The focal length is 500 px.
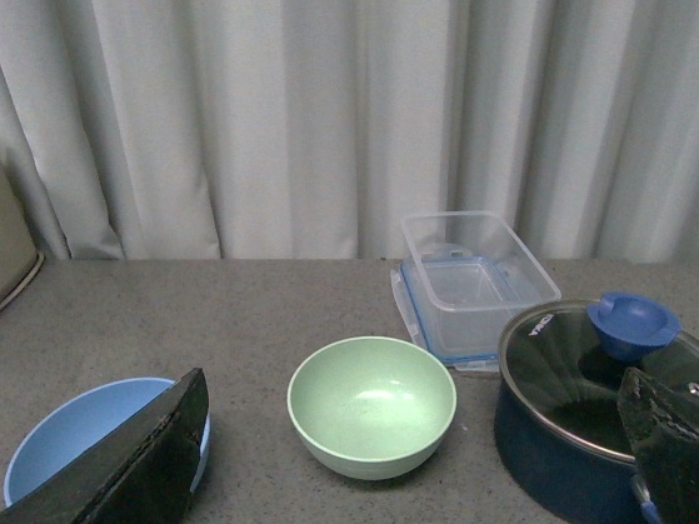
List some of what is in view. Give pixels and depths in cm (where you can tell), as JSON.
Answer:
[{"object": "glass lid", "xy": [560, 369]}, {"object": "green bowl", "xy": [372, 403], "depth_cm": 44.3}, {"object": "dark blue pot", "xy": [613, 438]}, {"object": "curtain", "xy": [276, 101], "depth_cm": 58.5}]

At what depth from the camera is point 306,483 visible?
0.387 meters

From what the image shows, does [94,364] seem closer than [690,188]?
Yes

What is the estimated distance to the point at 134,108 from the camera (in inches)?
22.69

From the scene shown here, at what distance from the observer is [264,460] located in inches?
16.02

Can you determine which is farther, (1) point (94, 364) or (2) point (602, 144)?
(2) point (602, 144)

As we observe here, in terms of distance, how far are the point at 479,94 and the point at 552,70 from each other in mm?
92

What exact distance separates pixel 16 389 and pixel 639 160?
774 mm

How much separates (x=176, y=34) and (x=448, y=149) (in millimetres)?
340

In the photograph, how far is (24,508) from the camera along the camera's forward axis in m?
0.065

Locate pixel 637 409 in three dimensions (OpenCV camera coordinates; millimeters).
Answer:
(55, 28, 93)

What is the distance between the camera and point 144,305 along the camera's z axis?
61.0cm

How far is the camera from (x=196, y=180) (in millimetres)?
640

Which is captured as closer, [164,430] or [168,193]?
[164,430]

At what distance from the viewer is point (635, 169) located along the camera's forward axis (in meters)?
0.656

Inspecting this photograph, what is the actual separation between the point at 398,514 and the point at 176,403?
1.070 feet

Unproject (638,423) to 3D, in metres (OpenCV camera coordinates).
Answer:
(0.055, 0.031, 0.092)

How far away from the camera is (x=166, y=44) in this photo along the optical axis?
551mm
